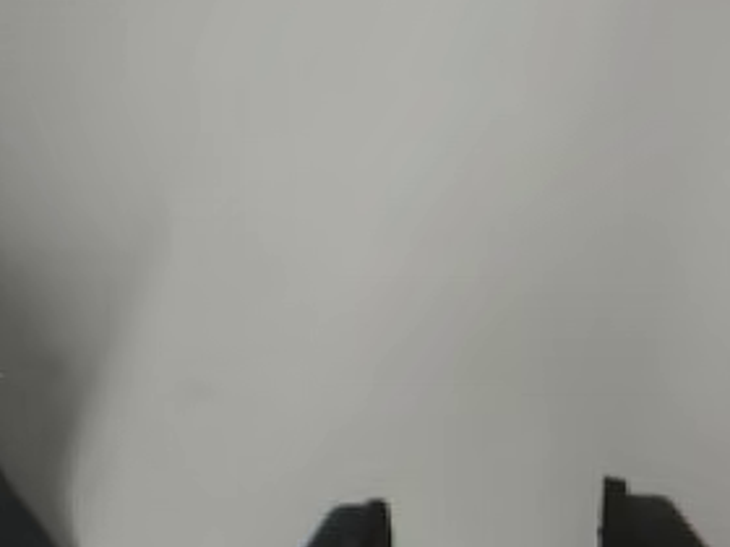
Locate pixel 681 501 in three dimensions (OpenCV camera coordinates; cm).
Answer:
(10.1, 7.3, 40.0)

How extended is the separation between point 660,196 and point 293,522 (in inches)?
6.59

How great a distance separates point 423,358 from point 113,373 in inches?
3.90

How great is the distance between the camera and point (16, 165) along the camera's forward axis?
0.450 metres

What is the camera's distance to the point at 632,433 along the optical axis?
0.409 metres

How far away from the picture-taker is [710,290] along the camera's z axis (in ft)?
1.396

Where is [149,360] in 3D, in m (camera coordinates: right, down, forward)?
(-0.069, 0.028, 0.423)

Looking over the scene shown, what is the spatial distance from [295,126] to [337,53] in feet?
0.106

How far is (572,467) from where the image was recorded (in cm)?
40.5

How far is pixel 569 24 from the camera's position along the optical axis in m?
0.465

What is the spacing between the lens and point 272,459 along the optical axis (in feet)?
1.344

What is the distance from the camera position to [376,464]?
40.8 cm

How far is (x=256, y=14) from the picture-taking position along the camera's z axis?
1.548 feet

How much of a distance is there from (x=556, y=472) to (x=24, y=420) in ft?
0.552

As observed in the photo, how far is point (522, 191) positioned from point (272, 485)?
0.132 m

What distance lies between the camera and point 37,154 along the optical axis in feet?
1.480

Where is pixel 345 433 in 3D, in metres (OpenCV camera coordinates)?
(-0.006, 0.052, 0.412)

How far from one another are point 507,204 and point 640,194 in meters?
0.047
